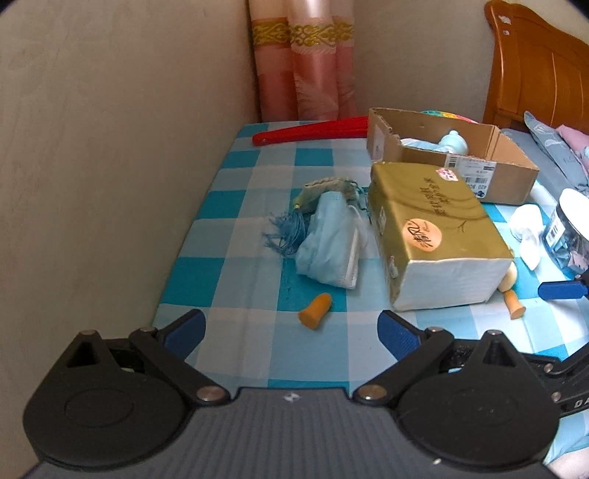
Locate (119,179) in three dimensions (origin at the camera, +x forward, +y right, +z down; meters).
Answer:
(0.168, -0.125, -0.050)

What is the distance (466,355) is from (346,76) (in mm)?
662

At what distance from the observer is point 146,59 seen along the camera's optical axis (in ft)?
0.56

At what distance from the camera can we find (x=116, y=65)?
135 mm

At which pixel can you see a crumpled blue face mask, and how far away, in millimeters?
(329, 246), 218 millimeters

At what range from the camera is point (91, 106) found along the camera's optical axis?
124mm

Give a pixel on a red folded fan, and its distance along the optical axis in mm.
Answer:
(313, 133), 420 mm

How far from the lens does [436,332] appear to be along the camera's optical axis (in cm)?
9.0

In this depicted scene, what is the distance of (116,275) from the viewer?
16.9 centimetres

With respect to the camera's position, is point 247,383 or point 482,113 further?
point 482,113

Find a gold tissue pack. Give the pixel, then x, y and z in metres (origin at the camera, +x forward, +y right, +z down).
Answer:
(434, 228), at (0.179, 0.104, -0.014)

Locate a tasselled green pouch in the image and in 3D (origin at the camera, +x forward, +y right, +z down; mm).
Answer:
(324, 189), at (259, 32, -56)

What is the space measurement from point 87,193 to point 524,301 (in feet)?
1.20

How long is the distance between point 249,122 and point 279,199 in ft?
1.05

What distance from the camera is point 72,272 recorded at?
4.89 inches

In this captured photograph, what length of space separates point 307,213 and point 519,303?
8.78 inches

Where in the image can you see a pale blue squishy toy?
[453,142]

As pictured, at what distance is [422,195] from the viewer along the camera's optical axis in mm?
206

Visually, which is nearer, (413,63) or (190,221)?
(190,221)

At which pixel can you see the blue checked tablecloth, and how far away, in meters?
(253, 206), 0.309 meters

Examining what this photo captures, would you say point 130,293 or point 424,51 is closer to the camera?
point 130,293

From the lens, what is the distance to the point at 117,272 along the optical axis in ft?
0.56

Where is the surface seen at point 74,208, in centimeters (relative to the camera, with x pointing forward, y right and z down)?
(12.5, -12.9, -2.4)
